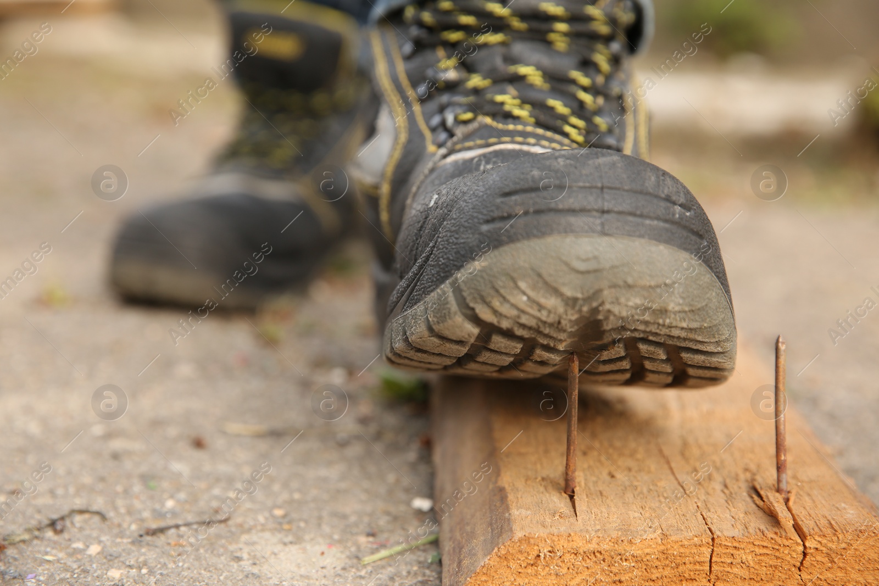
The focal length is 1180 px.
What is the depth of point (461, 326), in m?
0.348
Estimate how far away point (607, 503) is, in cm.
38.4
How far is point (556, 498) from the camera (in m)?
0.384
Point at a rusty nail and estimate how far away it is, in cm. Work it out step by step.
Position in the image: (780, 417)
Endpoints: (779, 335), (784, 499)
Size in the image = √((784 - 779)² + (499 - 335)²) = 164 px
Actual size ≈ 5.3 cm
Distance from the camera = focal length · actual size / size in the image = 1180 · 5.3 / 164 = 38.1 cm
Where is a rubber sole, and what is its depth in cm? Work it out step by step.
Position in the image: (574, 313)
Endpoints: (389, 322), (732, 311)
Size in the image = √((732 - 389)² + (322 - 311)²) = 343 px
Actual size ≈ 10.1 cm
Distance from the camera = focal length · actual size / size in the image = 1180 · 10.1 / 343 = 34.7 cm
